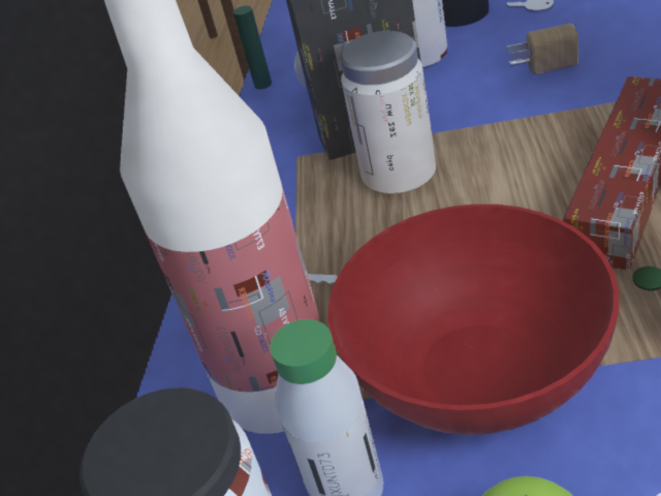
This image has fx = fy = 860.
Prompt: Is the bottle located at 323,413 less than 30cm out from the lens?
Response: nope

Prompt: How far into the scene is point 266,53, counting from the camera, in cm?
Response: Measured from the camera, point 266,53 is 90.3cm away.

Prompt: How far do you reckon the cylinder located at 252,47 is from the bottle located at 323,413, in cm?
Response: Going straight from the cylinder located at 252,47 to the bottle located at 323,413 covers 48.9cm.

